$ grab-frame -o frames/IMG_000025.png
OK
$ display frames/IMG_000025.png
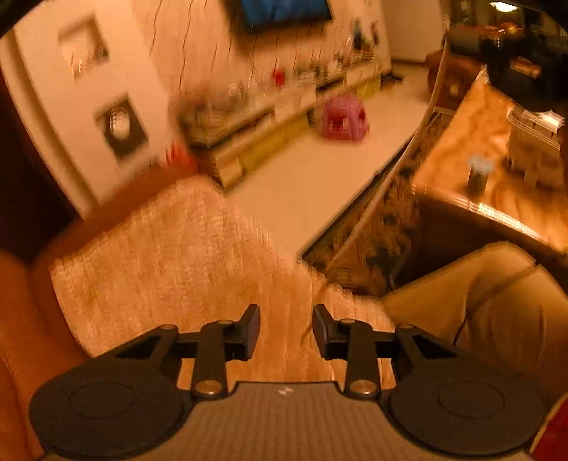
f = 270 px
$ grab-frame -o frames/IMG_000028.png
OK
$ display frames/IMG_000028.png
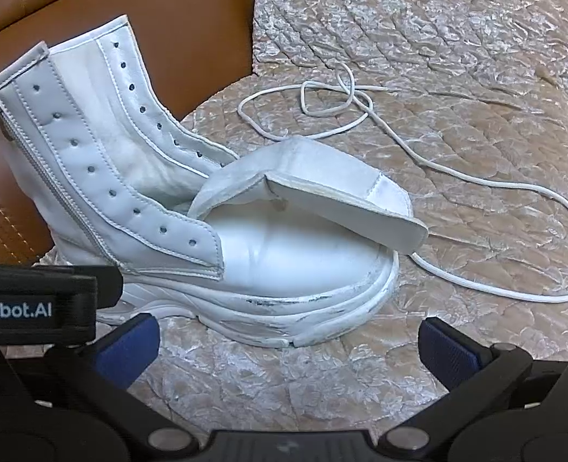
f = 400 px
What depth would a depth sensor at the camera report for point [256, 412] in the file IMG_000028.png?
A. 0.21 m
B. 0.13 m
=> A.
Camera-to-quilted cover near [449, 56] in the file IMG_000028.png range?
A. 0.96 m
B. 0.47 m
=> B.
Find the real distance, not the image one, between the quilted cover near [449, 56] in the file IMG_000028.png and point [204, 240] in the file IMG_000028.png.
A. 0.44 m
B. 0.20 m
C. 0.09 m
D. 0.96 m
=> A.
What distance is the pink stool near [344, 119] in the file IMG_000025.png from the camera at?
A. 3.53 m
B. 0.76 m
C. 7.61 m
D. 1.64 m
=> D.
